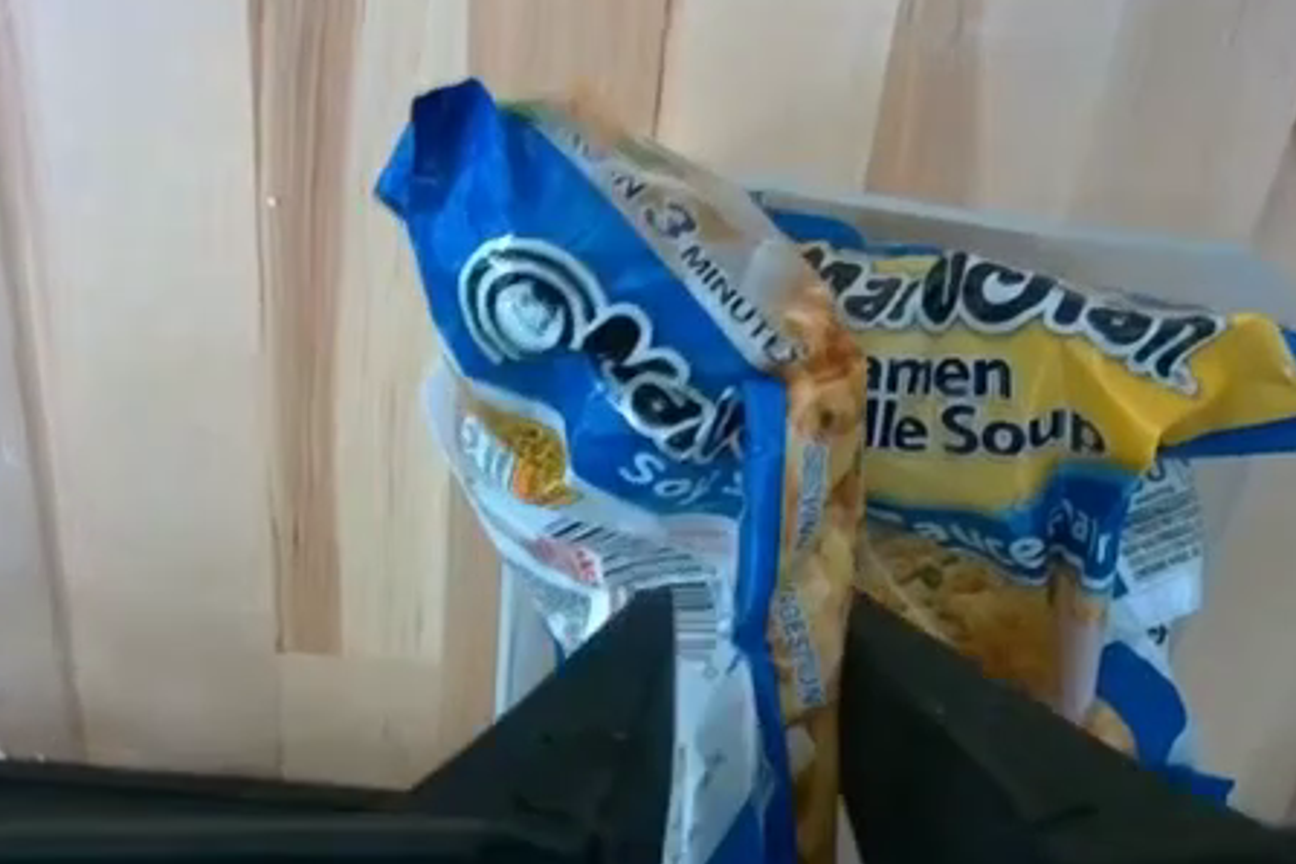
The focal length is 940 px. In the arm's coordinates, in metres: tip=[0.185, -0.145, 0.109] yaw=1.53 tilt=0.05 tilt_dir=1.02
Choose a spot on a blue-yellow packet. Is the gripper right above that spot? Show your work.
Blue-yellow packet: at (633, 372)
Spot straight below the gripper: (753, 630)
Error right in the picture: about -0.013 m
Error up in the picture: about 0.032 m
Picture right, in the arm's axes = (cos(yaw), sin(yaw)) = (cos(1.53), sin(1.53)) = (0.041, 0.999)
Picture up, in the arm's axes = (-sin(yaw), cos(yaw)) = (-0.999, 0.041)
Move = error right * picture right + error up * picture up = -0.013 * (0.041, 0.999) + 0.032 * (-0.999, 0.041) = (-0.033, -0.012) m
Target = tip + move = (0.185, -0.145) + (-0.033, -0.012) = (0.152, -0.157) m
Length of the move = sqrt((-0.033)^2 + (-0.012)^2) = 0.035 m
Lined up (within 0.02 m)? 0.035 >= 0.02, so no
